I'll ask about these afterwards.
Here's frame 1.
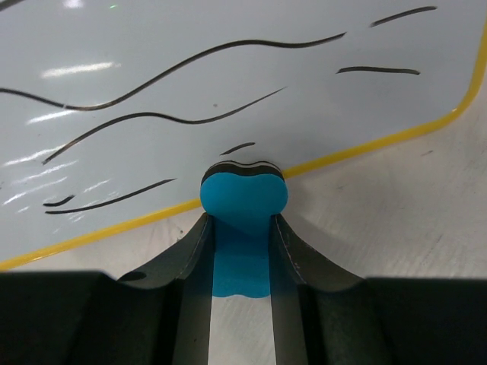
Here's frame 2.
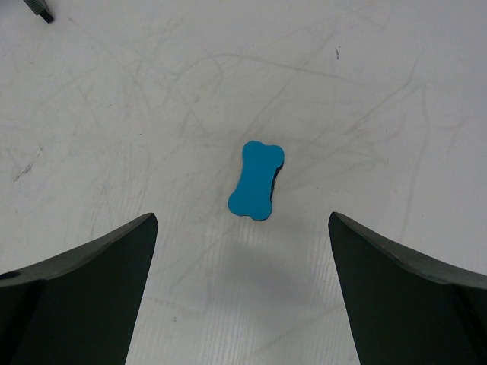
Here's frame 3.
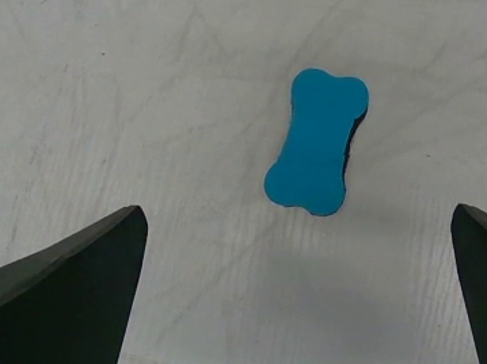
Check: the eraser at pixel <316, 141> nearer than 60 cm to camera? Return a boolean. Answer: true
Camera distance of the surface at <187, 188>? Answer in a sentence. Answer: The camera sees the surface at <187, 188> at a depth of 29.6 cm.
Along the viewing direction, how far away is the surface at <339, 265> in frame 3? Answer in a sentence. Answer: The surface at <339, 265> in frame 3 lies at roughly 27.7 cm from the camera.
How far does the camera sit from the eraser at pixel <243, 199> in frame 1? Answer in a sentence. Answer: The camera sees the eraser at pixel <243, 199> in frame 1 at a depth of 13.9 cm.
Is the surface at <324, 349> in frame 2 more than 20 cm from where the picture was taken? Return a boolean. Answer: true
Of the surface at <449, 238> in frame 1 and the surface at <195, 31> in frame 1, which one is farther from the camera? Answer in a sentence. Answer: Comparing the surface at <449, 238> in frame 1 and the surface at <195, 31> in frame 1, the more distant object is the surface at <195, 31> in frame 1.
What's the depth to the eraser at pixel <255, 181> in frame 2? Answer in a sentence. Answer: The eraser at pixel <255, 181> in frame 2 appears at a camera distance of 27.8 cm.
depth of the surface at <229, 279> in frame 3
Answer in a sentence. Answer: Looking through the camera, the surface at <229, 279> in frame 3 is about 28.6 cm away.
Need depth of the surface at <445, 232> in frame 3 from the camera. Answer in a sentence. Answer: Judging by eye, the surface at <445, 232> in frame 3 is 27.0 cm from the camera.
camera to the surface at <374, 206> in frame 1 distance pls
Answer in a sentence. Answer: Judging by eye, the surface at <374, 206> in frame 1 is 17.2 cm from the camera.
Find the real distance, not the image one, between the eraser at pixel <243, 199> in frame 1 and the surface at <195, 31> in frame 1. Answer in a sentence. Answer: The actual distance between the eraser at pixel <243, 199> in frame 1 and the surface at <195, 31> in frame 1 is close to 16.0 cm.
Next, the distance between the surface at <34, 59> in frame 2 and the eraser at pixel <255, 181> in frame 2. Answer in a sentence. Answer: The surface at <34, 59> in frame 2 and the eraser at pixel <255, 181> in frame 2 are 30.6 cm apart.
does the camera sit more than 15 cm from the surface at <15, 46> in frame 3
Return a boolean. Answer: true
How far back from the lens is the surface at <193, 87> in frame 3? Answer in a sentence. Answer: Relative to the camera, the surface at <193, 87> in frame 3 sits at a depth of 30.3 cm.
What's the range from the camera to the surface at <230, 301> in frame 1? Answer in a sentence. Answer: From the lens, the surface at <230, 301> in frame 1 is about 19.1 cm away.
